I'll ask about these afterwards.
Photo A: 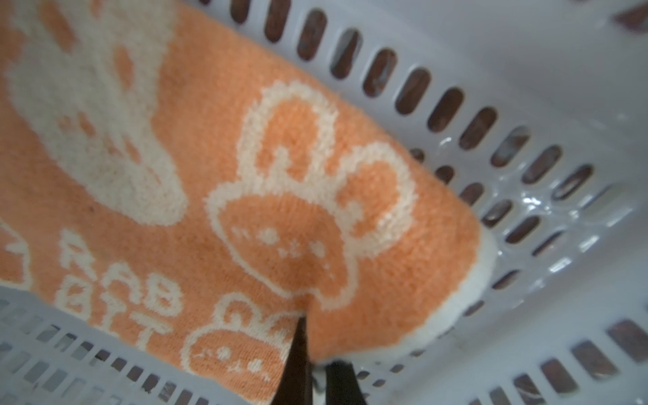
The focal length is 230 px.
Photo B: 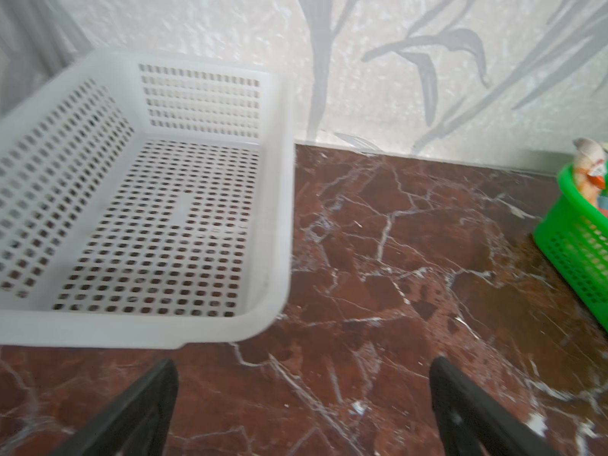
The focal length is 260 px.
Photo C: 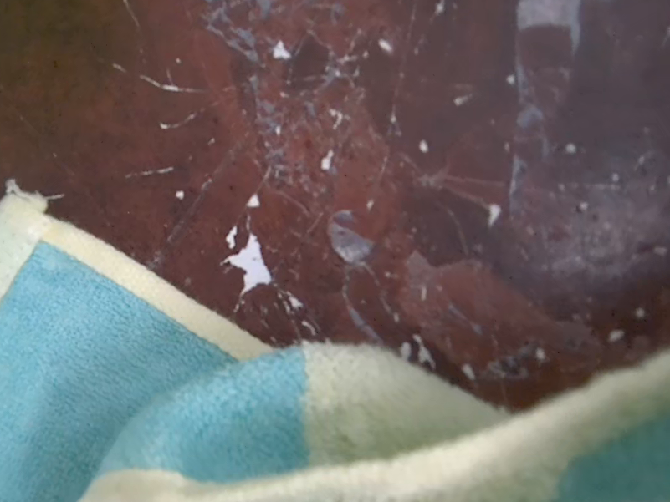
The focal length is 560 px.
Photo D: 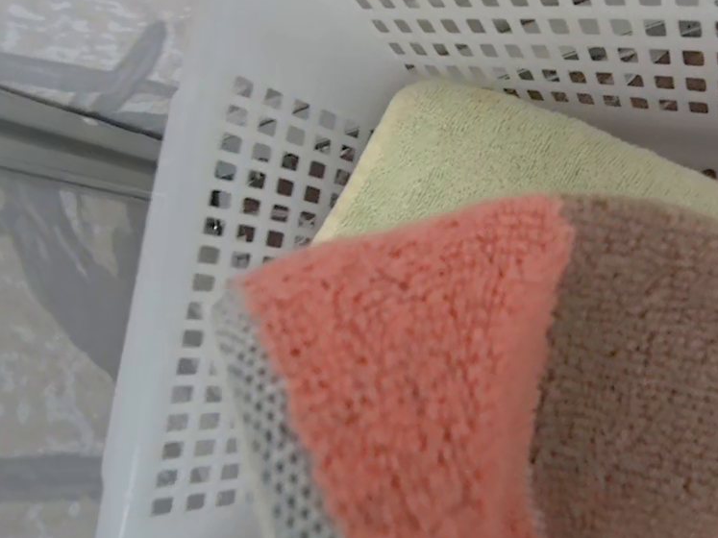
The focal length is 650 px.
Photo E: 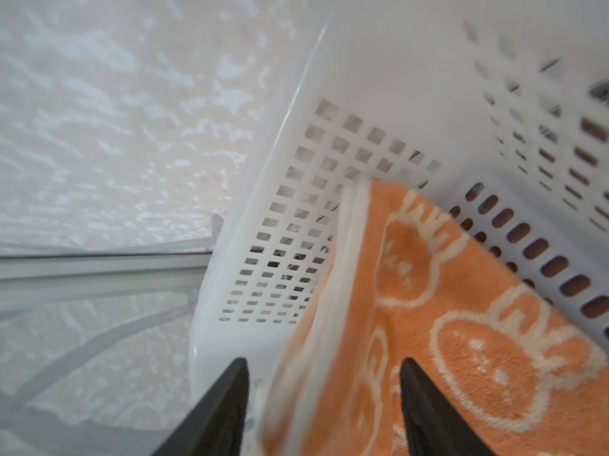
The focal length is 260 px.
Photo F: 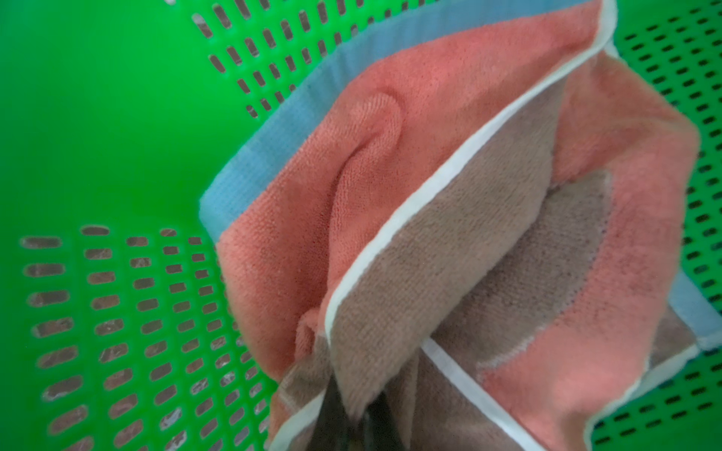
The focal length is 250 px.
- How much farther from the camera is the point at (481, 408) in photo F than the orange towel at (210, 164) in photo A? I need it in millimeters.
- 27 millimeters
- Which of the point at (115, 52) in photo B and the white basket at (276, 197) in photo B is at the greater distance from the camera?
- the point at (115, 52) in photo B
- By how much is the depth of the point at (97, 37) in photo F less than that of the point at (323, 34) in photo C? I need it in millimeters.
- 83 millimeters
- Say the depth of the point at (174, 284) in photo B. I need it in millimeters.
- 267 millimeters
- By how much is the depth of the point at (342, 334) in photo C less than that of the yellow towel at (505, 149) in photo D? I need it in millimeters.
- 109 millimeters
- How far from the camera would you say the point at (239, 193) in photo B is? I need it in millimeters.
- 352 millimeters
